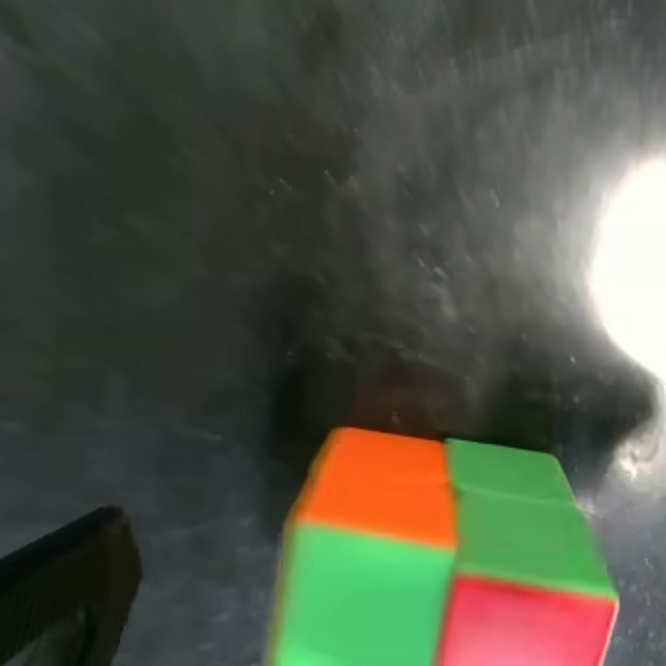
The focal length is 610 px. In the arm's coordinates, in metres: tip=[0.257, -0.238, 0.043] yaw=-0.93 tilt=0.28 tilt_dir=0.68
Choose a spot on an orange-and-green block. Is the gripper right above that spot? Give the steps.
Orange-and-green block: pixel (443, 565)
Spot straight below the gripper: (428, 524)
Error right in the image ≈ 0.002 m
Error up in the image ≈ -0.002 m
Image right, in the arm's axes = (cos(yaw), sin(yaw)) = (cos(-0.93), sin(-0.93)) = (0.598, -0.802)
Image up, in the arm's axes = (-sin(yaw), cos(yaw)) = (0.802, 0.598)
Move = error right × image right + error up × image up = 0.002 × (0.598, -0.802) + (-0.002) × (0.802, 0.598) = (0.000, -0.003) m
Goal = tip + move = (0.257, -0.238) + (0.000, -0.003) = (0.257, -0.241) m
Length of the move = √(0.000² + (-0.003)²) = 0.003 m
Lined up (within 0.02 m)? 0.003 < 0.02, so yes
